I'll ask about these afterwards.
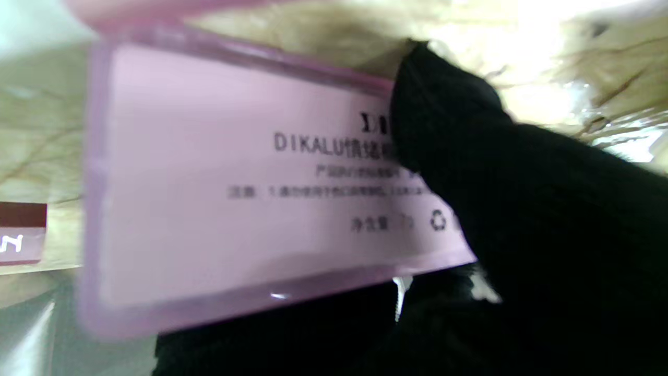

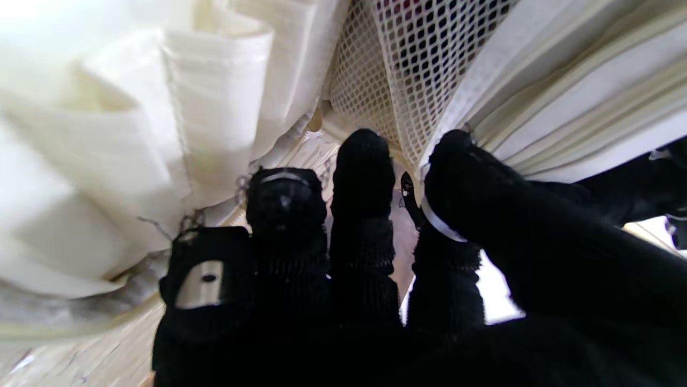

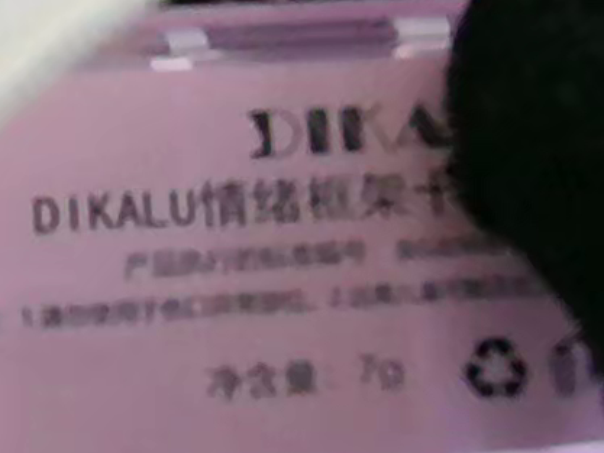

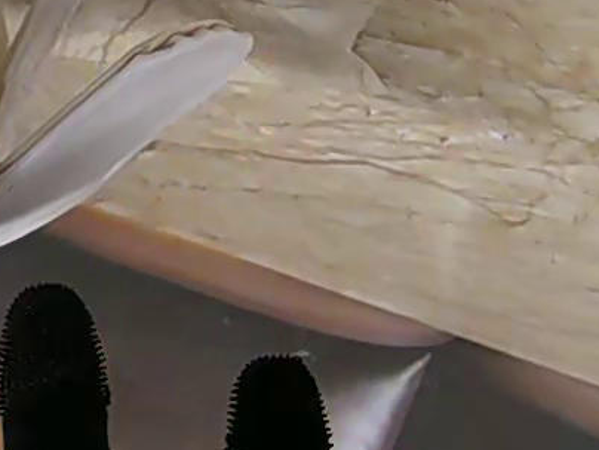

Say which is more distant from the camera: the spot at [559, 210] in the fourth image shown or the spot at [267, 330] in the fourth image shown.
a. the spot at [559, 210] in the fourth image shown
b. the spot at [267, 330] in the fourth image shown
b. the spot at [267, 330] in the fourth image shown
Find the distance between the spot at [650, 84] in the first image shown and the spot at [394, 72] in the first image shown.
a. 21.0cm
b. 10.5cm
b. 10.5cm
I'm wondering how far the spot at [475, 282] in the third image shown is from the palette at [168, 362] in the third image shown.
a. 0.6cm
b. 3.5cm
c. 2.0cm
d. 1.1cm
b. 3.5cm
